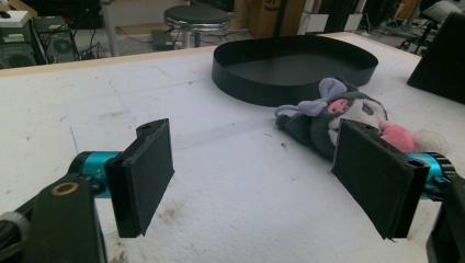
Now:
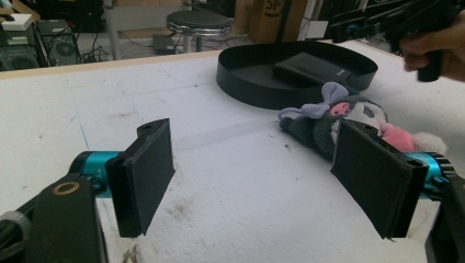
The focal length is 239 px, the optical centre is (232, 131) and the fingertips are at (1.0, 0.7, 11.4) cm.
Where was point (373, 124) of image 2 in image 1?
[372, 122]
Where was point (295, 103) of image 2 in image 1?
[292, 100]
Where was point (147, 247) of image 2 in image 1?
[135, 253]
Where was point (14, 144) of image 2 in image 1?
[0, 146]
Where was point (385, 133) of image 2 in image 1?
[385, 131]
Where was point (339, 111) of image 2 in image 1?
[337, 108]
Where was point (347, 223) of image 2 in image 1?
[344, 225]
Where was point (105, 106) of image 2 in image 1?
[96, 105]
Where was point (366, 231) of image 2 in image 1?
[364, 234]
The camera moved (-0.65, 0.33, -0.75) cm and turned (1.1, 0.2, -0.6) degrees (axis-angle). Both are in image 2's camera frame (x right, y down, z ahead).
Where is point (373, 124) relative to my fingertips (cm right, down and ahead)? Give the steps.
Match in image 1: (372, 122)
Lens distortion: small
Without the rotation = (372, 122) rotated by (-1.1, -0.2, 0.6) degrees = (371, 128)
Disparity in y = 128 - 124 = 4 px, too small to triangulate
Estimated depth ≈ 20.7 cm
Right of the camera = (x - centre x) · depth / focal length = (373 - 232) · 20.7 / 239 = 12.2 cm
Down from the camera = (y - centre y) · depth / focal length = (124 - 131) · 20.7 / 239 = -0.6 cm
Offset = (right, down, depth) - fingertips = (12.2, -0.6, 20.7) - (1.0, 0.7, 11.4) = (11.2, -1.3, 9.3) cm
Between the fingers? no
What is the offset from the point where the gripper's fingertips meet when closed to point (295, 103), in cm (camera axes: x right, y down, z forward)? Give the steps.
Match in image 1: (292, 100)
Lens distortion: small
Without the rotation = (292, 100) rotated by (-1.1, -0.2, 0.6) degrees = (291, 105)
Disparity in x = 291 - 295 = -4 px, too small to triangulate
Estimated depth ≈ 30.1 cm
Right of the camera = (x - centre x) · depth / focal length = (295 - 232) · 30.1 / 239 = 7.9 cm
Down from the camera = (y - centre y) · depth / focal length = (103 - 131) · 30.1 / 239 = -3.5 cm
Offset = (right, down, depth) - fingertips = (7.9, -3.5, 30.1) - (1.0, 0.7, 11.4) = (6.9, -4.2, 18.7) cm
Between the fingers? no
